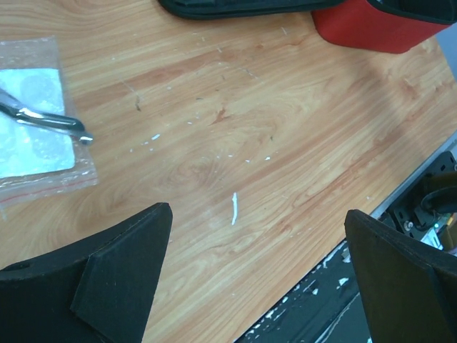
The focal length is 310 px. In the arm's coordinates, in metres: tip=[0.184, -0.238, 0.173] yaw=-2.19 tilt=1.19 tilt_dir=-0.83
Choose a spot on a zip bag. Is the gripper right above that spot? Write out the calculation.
Zip bag: pixel (14, 136)
Spot straight below the gripper: (175, 232)
Gap right in the image ≈ -0.134 m
Gap up in the image ≈ 0.065 m
Image right, in the arm's axes = (cos(yaw), sin(yaw)) = (cos(-2.19), sin(-2.19)) = (-0.580, -0.814)
Image up, in the arm's axes = (-sin(yaw), cos(yaw)) = (0.814, -0.580)
Move = gap right × image right + gap up × image up = -0.134 × (-0.580, -0.814) + 0.065 × (0.814, -0.580) = (0.131, 0.071) m
Target = tip + move = (0.184, -0.238) + (0.131, 0.071) = (0.315, -0.167) m
Distance to move = √(0.131² + 0.071²) = 0.149 m
Lined up (within 0.02 m)? 0.149 ≥ 0.02, so no
